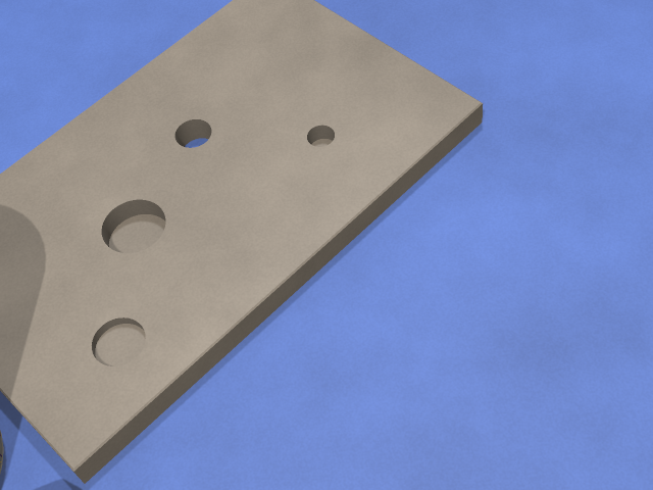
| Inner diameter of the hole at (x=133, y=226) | 21 mm |
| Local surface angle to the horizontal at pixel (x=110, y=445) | 89 degrees |
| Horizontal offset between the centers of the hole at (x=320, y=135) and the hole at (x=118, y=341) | 94 mm |
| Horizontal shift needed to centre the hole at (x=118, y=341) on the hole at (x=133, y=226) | 41 mm |
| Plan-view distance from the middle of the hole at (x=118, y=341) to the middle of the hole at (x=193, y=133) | 80 mm |
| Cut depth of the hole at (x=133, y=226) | 8 mm |
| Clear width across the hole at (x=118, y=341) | 16 mm |
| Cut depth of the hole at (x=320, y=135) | 7 mm |
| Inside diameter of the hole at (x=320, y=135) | 9 mm |
